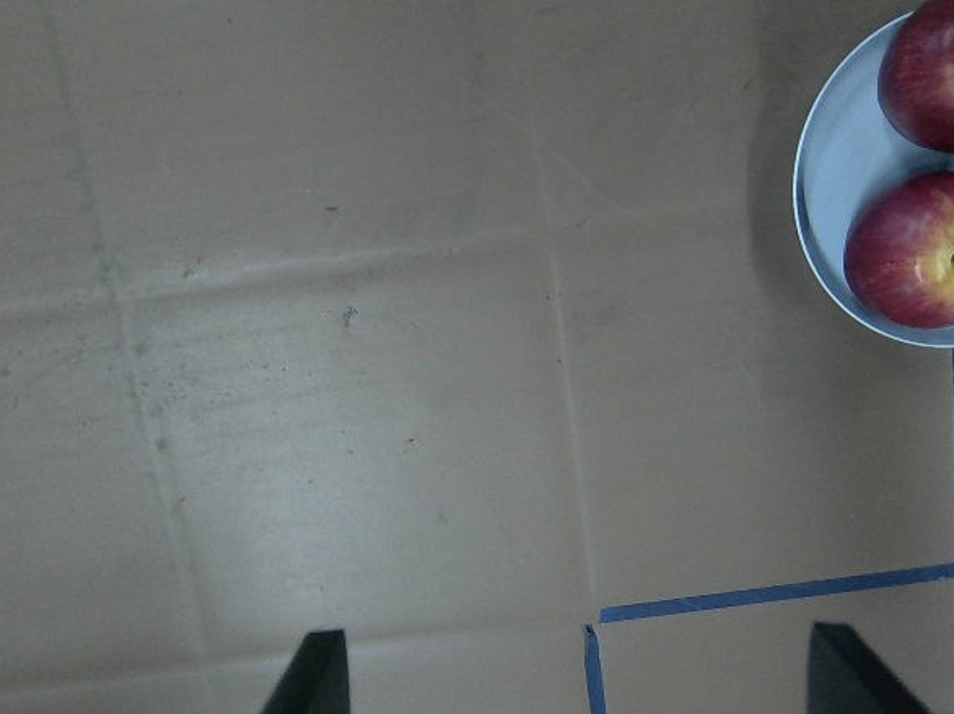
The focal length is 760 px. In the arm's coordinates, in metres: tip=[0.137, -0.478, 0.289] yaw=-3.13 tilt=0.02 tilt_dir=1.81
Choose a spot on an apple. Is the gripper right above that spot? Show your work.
Apple: at (932, 251)
Spot straight below the gripper: (540, 413)
Error right in the image ≈ 0.189 m
Error up in the image ≈ 0.089 m
Image right, in the arm's axes = (cos(yaw), sin(yaw)) = (cos(-3.13), sin(-3.13)) = (-1.000, -0.012)
Image up, in the arm's axes = (-sin(yaw), cos(yaw)) = (0.012, -1.000)
Move = error right · image right + error up · image up = 0.189 · (-1.000, -0.012) + 0.089 · (0.012, -1.000) = (-0.188, -0.091) m
Goal = tip + move = (0.137, -0.478) + (-0.188, -0.091) = (-0.051, -0.569) m
Length of the move = √((-0.188)² + (-0.091)²) = 0.209 m
Lined up (within 0.02 m)? 0.209 ≥ 0.02, so no
